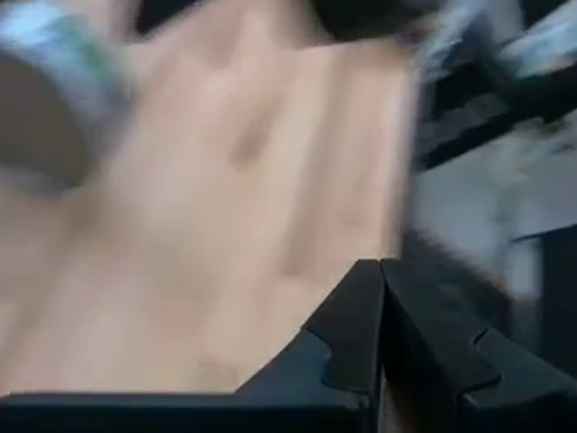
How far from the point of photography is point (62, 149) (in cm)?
24.8

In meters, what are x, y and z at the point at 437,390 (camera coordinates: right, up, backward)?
(0.018, -0.021, -0.065)

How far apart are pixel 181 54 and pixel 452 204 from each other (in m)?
1.789

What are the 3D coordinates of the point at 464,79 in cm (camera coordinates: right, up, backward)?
(23.2, 18.1, -68.9)

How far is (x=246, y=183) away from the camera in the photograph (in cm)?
36.6

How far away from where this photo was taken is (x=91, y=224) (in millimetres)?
290

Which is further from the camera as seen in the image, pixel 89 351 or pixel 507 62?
pixel 507 62

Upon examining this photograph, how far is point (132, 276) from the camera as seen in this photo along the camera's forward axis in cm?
29.5

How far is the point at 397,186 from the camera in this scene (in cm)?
47.4

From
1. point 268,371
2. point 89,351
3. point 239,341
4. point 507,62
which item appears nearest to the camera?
point 268,371

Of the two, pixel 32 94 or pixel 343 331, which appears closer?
pixel 343 331

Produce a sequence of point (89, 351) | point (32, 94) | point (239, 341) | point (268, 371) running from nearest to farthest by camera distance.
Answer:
point (268, 371)
point (32, 94)
point (89, 351)
point (239, 341)

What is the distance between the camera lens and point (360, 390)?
0.058 metres

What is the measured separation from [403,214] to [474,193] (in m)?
1.814

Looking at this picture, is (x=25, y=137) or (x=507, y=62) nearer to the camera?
(x=25, y=137)

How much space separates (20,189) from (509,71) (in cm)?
61.5

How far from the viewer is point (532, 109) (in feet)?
2.304

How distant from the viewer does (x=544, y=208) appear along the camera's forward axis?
8.356 ft

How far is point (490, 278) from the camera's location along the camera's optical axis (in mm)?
2017

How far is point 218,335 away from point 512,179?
2.386m

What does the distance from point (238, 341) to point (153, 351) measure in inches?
2.05

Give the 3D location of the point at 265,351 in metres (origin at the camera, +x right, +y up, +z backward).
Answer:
(-0.013, -0.080, -0.330)

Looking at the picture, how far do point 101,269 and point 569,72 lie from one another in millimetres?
658
